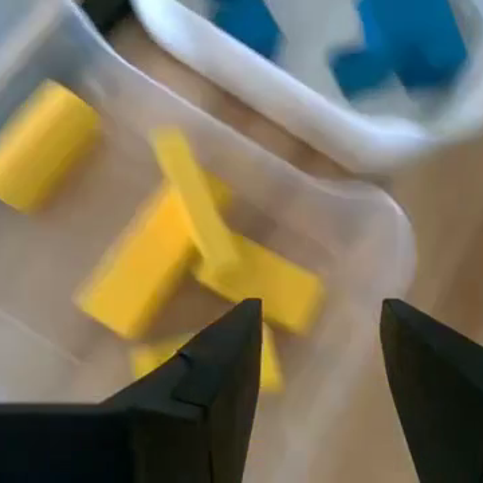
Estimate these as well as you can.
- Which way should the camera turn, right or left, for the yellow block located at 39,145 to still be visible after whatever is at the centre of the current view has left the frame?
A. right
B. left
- B
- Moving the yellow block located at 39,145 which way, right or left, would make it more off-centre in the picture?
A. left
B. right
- A
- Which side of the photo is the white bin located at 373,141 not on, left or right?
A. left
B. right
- A
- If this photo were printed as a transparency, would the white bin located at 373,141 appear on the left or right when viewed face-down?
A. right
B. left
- B
